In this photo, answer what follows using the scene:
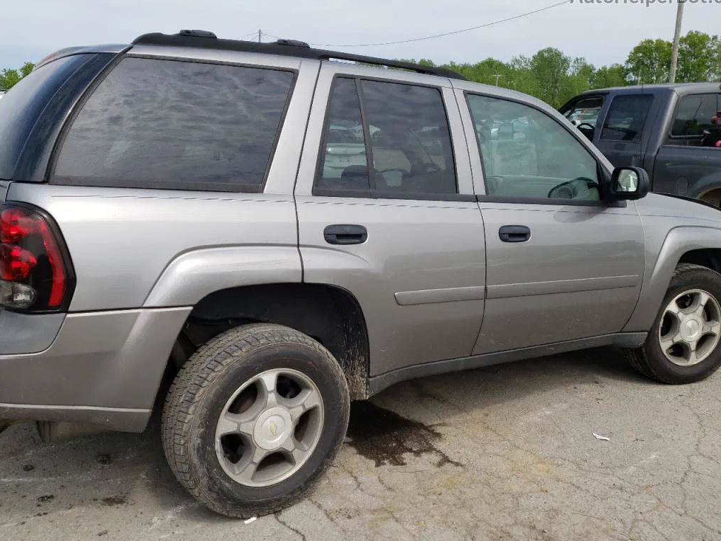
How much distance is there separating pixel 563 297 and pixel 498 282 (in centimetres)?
48

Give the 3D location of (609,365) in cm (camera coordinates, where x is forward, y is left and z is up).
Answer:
(492, -165, -63)

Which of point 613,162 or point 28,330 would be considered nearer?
point 28,330

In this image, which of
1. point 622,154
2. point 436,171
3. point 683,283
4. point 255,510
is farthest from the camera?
point 622,154

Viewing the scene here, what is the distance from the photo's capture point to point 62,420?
2.57m

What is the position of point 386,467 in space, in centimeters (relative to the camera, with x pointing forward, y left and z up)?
(335, -12, -90)

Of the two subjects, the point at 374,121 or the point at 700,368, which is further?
the point at 700,368

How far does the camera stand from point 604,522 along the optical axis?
2.94 m

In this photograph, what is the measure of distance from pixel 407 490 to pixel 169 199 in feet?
5.17

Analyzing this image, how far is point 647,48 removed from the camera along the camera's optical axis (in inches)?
2336

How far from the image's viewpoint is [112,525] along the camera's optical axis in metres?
2.82

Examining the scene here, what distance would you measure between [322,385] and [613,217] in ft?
6.34

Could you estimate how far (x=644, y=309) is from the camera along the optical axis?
414cm

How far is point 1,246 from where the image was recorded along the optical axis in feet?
8.03

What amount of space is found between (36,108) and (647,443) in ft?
10.4

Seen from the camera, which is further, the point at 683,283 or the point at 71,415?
the point at 683,283

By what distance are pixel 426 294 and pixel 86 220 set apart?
1.47 meters

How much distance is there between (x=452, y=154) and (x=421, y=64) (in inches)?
18.3

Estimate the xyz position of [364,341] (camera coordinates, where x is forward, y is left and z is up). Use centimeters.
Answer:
(319, -2, -31)

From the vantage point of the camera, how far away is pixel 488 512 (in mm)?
2989

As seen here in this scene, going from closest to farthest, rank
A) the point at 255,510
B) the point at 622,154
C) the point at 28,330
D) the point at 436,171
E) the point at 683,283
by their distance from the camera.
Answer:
the point at 28,330
the point at 255,510
the point at 436,171
the point at 683,283
the point at 622,154

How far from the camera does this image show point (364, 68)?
3334mm

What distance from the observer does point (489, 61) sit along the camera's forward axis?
73.0 m
